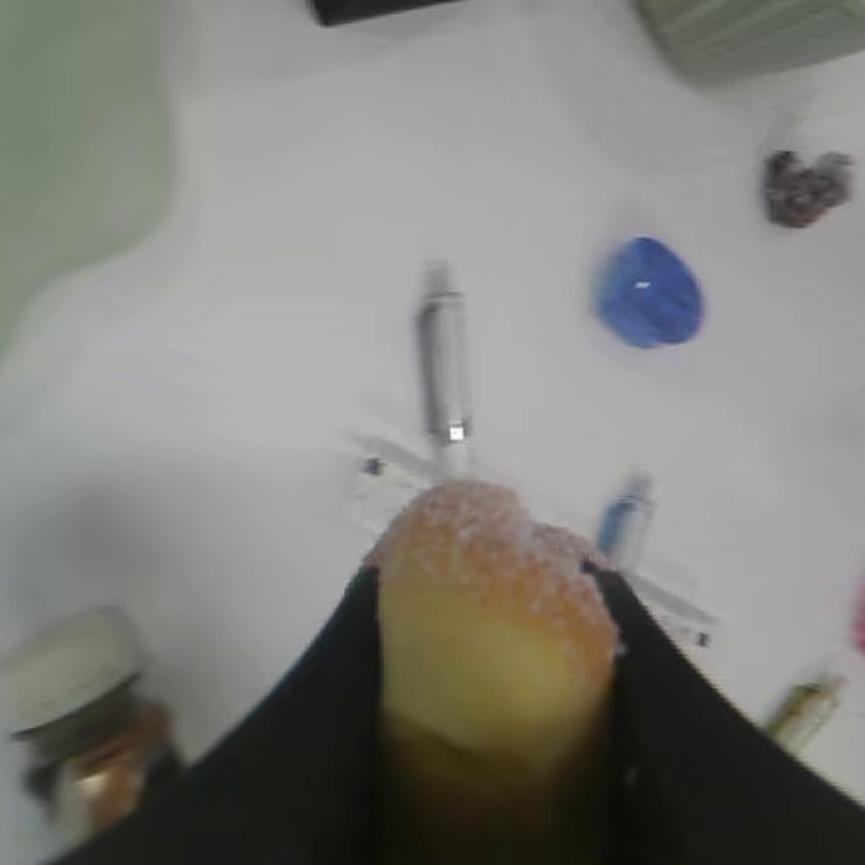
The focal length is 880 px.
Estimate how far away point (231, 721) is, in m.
0.270
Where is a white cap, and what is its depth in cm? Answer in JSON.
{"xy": [85, 656], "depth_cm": 22.1}
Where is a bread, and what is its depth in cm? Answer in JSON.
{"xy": [498, 635], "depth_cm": 9.3}
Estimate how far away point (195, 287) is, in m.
0.274
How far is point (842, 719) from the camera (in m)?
0.393
